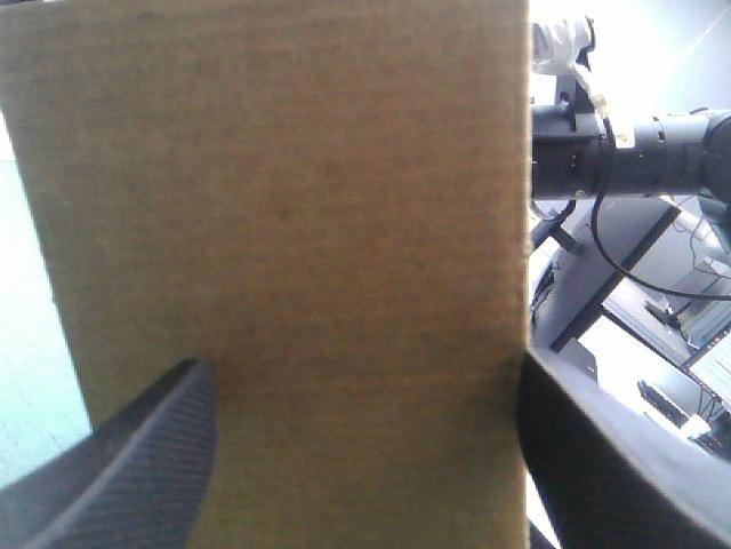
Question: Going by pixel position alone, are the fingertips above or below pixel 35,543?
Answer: The fingertips appear above pixel 35,543 in the picture.

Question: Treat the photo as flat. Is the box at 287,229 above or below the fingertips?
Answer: In the photo, the box at 287,229 is above the fingertips.

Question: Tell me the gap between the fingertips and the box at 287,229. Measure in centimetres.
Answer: Straight-line range from the fingertips to the box at 287,229: 4.0 centimeters.

